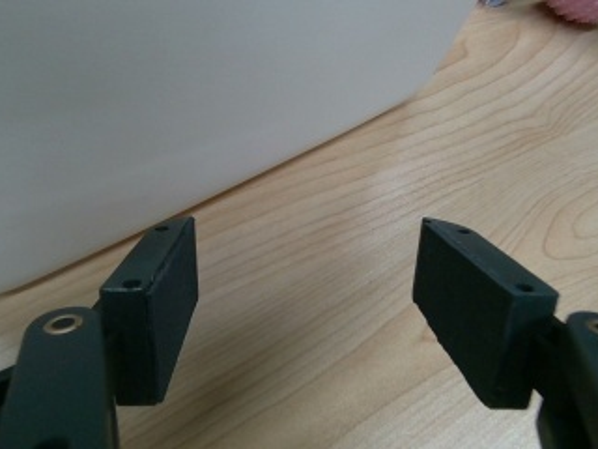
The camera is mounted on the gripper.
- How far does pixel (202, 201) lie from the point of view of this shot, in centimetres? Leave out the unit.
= 16.4
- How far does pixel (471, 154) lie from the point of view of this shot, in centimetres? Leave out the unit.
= 20.9
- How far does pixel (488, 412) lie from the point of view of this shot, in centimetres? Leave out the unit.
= 14.4
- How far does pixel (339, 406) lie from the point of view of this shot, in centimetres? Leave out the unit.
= 13.5
